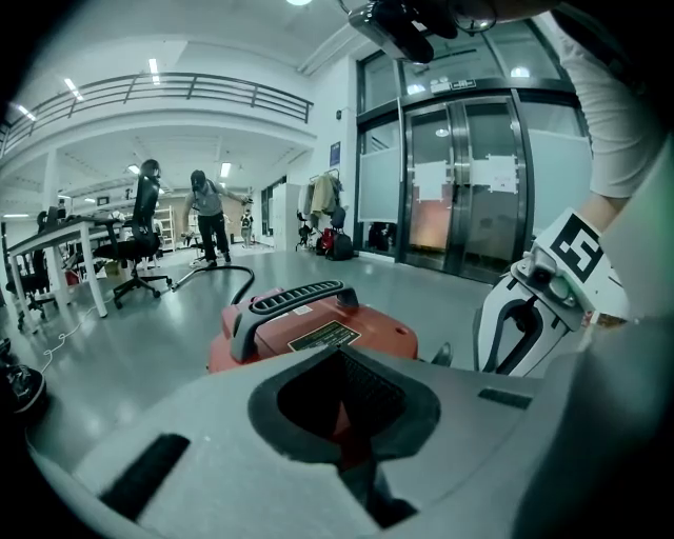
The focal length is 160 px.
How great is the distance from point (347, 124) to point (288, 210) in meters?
2.24

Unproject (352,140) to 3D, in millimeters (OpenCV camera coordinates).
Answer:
(275, -2395, 2506)

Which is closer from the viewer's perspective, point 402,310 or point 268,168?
point 402,310

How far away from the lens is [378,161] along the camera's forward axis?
2435 millimetres

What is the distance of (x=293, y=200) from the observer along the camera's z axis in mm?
3610

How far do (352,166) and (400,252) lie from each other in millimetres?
1804

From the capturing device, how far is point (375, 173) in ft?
8.32

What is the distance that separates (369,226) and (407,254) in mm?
952

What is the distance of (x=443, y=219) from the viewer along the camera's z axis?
73.62 inches

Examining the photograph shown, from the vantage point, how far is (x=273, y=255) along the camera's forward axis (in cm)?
294.5

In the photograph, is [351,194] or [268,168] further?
[268,168]

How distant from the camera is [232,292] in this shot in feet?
4.02

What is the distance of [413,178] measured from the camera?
204.7 centimetres

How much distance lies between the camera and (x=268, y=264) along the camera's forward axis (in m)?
2.20

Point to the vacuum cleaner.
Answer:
[384,340]

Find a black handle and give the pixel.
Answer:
[300,298]

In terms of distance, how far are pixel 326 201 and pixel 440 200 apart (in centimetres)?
170.8

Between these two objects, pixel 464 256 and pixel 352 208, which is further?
pixel 352 208

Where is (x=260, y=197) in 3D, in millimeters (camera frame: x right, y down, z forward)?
(-3472, -3188, 6422)

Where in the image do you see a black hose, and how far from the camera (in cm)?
[218, 268], 186.0 cm
